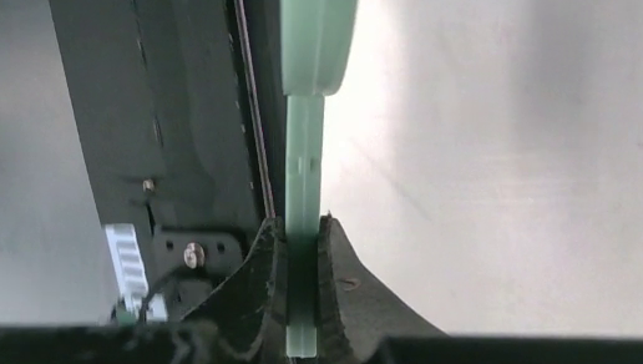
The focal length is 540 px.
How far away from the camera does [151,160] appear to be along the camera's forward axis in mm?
350

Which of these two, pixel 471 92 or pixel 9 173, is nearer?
pixel 471 92

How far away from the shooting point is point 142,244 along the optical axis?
374mm

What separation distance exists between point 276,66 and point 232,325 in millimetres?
245

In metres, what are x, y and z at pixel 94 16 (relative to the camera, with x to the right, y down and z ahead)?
(-0.144, -0.104, 0.332)

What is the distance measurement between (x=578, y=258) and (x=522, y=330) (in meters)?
0.052

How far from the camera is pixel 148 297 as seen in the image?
0.385m

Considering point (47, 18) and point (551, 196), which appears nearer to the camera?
point (551, 196)

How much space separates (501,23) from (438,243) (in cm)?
11.9

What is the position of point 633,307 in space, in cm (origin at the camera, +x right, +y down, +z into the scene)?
(15.4, 6.2, 26.9)

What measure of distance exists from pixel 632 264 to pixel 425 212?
0.334ft

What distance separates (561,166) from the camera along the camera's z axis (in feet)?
0.855

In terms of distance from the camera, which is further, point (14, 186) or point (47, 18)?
point (14, 186)

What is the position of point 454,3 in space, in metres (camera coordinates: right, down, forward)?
(0.063, -0.085, 0.255)

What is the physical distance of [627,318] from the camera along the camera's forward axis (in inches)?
10.69

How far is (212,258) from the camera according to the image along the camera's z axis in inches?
14.08

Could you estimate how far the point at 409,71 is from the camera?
0.895ft

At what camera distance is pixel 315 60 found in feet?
0.290

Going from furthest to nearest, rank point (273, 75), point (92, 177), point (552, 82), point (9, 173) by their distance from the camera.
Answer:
point (9, 173)
point (92, 177)
point (273, 75)
point (552, 82)

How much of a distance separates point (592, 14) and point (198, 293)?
286mm

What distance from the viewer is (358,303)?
87 mm

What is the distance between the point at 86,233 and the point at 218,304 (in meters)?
0.345

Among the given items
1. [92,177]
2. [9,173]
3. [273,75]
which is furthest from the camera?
[9,173]
